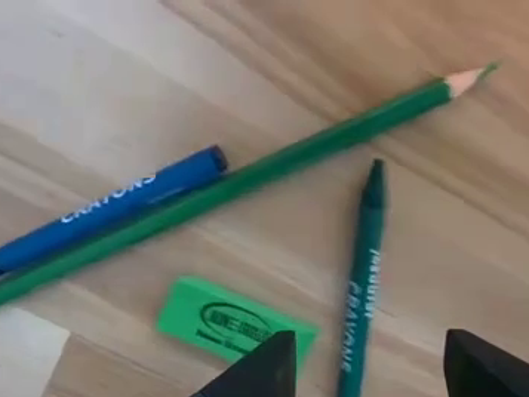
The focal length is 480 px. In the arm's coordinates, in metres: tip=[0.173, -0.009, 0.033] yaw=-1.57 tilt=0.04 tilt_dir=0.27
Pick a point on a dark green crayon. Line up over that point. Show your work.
Dark green crayon: pixel (366, 264)
Going straight down, the gripper lands at: (364, 278)
Gap right in the image ≈ 0.001 m
Gap up in the image ≈ 0.005 m
Image right, in the arm's axes = (cos(yaw), sin(yaw)) = (cos(-1.57), sin(-1.57)) = (0.001, -1.000)
Image up, in the arm's axes = (-sin(yaw), cos(yaw)) = (1.000, 0.001)
Move = gap right * image right + gap up * image up = 0.001 * (0.001, -1.000) + 0.005 * (1.000, 0.001) = (0.005, -0.001) m
Goal = tip + move = (0.173, -0.009) + (0.005, -0.001) = (0.178, -0.010) m
Length of the move = sqrt(0.005^2 + (-0.001)^2) = 0.005 m
Lined up already (within 0.02 m)? 0.005 < 0.02, so yes
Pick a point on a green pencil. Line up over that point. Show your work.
Green pencil: pixel (408, 105)
Going straight down, the gripper lands at: (364, 278)
Gap right in the image ≈ 0.012 m
Gap up in the image ≈ 0.052 m
Image right, in the arm's axes = (cos(yaw), sin(yaw)) = (cos(-1.57), sin(-1.57)) = (0.001, -1.000)
Image up, in the arm's axes = (-sin(yaw), cos(yaw)) = (1.000, 0.001)
Move = gap right * image right + gap up * image up = 0.012 * (0.001, -1.000) + 0.052 * (1.000, 0.001) = (0.052, -0.012) m
Goal = tip + move = (0.173, -0.009) + (0.052, -0.012) = (0.225, -0.021) m
Length of the move = sqrt(0.052^2 + (-0.012)^2) = 0.053 m
Lined up already (within 0.02 m)? 0.053 >= 0.02, so no
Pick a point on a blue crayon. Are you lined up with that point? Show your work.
Blue crayon: pixel (191, 172)
Going straight down, the gripper lands at: (364, 278)
Gap right in the image ≈ -0.051 m
Gap up in the image ≈ 0.034 m
Image right, in the arm's axes = (cos(yaw), sin(yaw)) = (cos(-1.57), sin(-1.57)) = (0.001, -1.000)
Image up, in the arm's axes = (-sin(yaw), cos(yaw)) = (1.000, 0.001)
Move = gap right * image right + gap up * image up = -0.051 * (0.001, -1.000) + 0.034 * (1.000, 0.001) = (0.034, 0.051) m
Goal = tip + move = (0.173, -0.009) + (0.034, 0.051) = (0.207, 0.042) m
Length of the move = sqrt(0.034^2 + 0.051^2) = 0.061 m
Lined up (within 0.02 m)? 0.061 >= 0.02, so no
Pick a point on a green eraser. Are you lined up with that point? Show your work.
Green eraser: pixel (211, 317)
Going straight down, the gripper lands at: (364, 278)
Gap right in the image ≈ -0.049 m
Gap up in the image ≈ -0.013 m
Image right, in the arm's axes = (cos(yaw), sin(yaw)) = (cos(-1.57), sin(-1.57)) = (0.001, -1.000)
Image up, in the arm's axes = (-sin(yaw), cos(yaw)) = (1.000, 0.001)
Move = gap right * image right + gap up * image up = -0.049 * (0.001, -1.000) + (-0.013) * (1.000, 0.001) = (-0.013, 0.049) m
Goal = tip + move = (0.173, -0.009) + (-0.013, 0.049) = (0.160, 0.040) m
Length of the move = sqrt((-0.013)^2 + 0.049^2) = 0.051 m
Lined up (within 0.02 m)? 0.051 >= 0.02, so no
